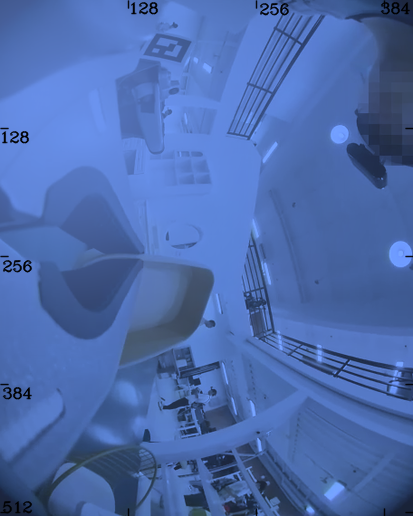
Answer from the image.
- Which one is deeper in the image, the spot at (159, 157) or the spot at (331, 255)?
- the spot at (331, 255)
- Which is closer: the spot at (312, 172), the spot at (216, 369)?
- the spot at (312, 172)
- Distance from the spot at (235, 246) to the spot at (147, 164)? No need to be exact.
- approximately 7 feet
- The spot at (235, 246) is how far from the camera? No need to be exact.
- approximately 8 feet
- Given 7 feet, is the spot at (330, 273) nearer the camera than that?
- no
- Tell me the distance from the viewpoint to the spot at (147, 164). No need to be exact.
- approximately 7 feet
